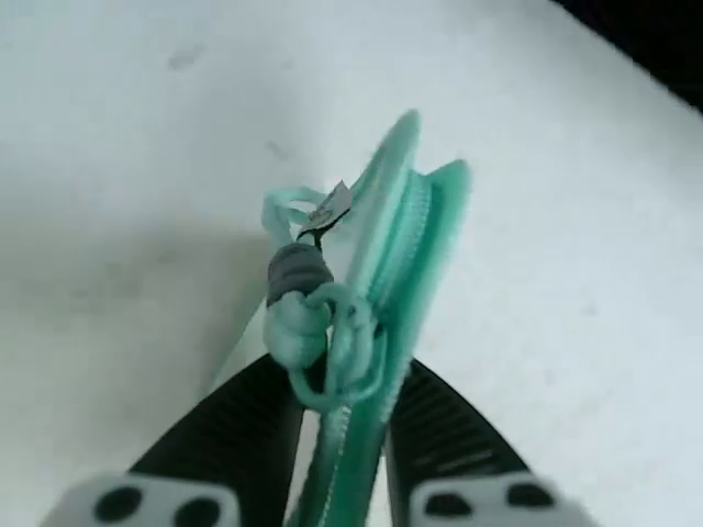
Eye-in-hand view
1. Need depth of the pouch @ (401, 209) from the camera. In cm, please.
approx. 11.6 cm
2. In terms of distance from the camera, does the surface at (364, 390) exceed the surface at (166, 169)?
no
3. So which is further, the surface at (544, 365) or the surface at (579, 24)?
the surface at (579, 24)
4. I'd like the distance from the camera to the surface at (666, 88). In cm, please.
approx. 36.6 cm
5. Determine whether the surface at (126, 80) is located at a distance greater than 42 cm from the camera.
no
6. Along the viewing direction, how far away is the surface at (220, 333) (cm)?
approx. 29.7 cm
7. How far apart are the surface at (220, 333) and the pouch @ (401, 209) in real space, point to point (cm)?
approx. 21.2 cm
